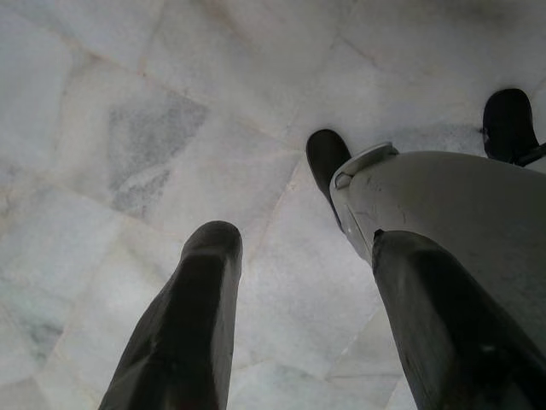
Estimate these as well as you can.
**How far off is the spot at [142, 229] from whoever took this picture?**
26.0 in

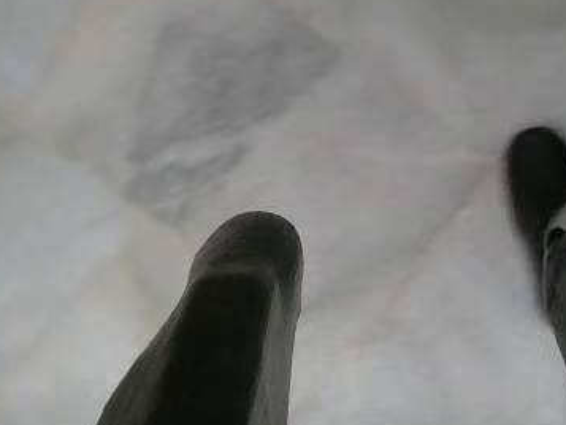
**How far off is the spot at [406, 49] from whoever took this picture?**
23.1 in

